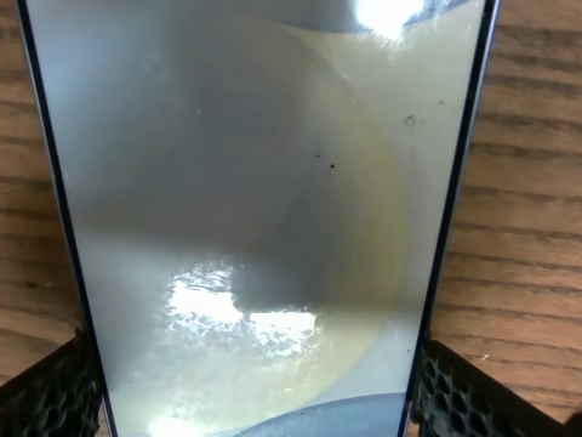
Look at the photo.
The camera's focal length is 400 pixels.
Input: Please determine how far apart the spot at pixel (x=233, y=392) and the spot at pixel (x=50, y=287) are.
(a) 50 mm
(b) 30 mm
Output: a
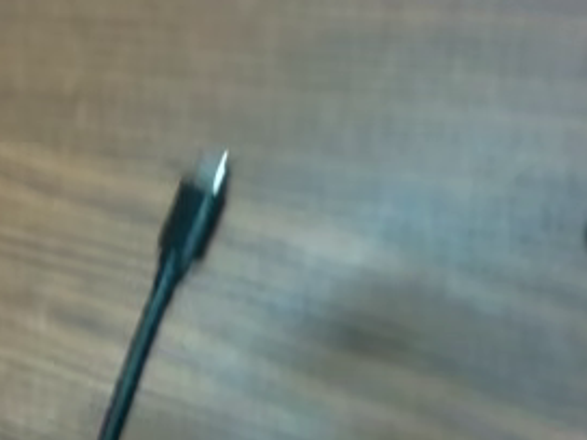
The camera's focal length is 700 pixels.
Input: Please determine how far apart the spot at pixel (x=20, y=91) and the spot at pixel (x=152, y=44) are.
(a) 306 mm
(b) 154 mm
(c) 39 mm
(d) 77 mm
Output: c
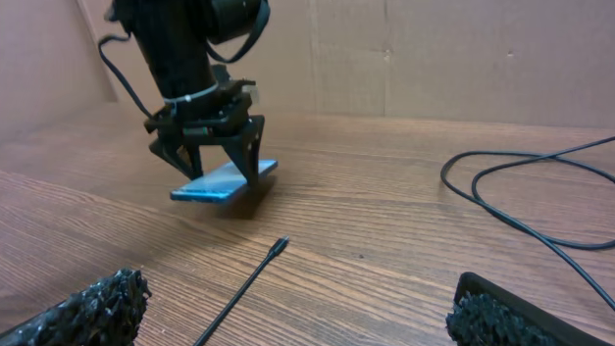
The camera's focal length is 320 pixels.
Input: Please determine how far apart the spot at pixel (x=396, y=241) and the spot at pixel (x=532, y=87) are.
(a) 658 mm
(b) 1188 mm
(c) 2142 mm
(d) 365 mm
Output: d
